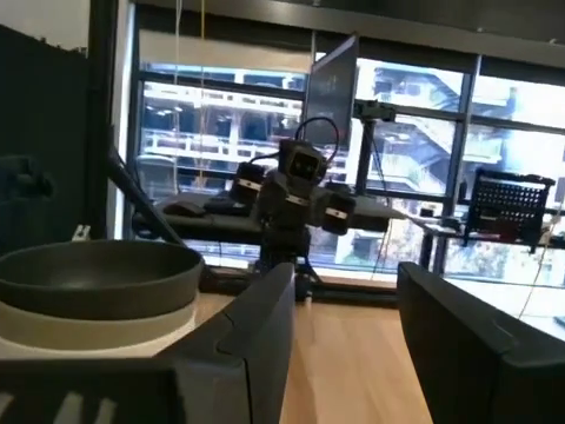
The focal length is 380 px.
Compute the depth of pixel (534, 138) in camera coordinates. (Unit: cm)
396 cm.

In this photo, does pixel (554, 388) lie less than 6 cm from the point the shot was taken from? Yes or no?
Yes.

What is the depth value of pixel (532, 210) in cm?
230 cm.

